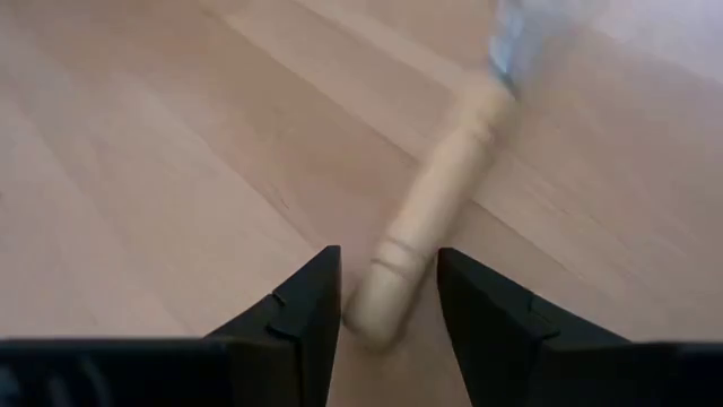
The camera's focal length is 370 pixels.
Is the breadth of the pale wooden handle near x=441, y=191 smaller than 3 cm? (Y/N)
Y
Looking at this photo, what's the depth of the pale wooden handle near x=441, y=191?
11.5 cm
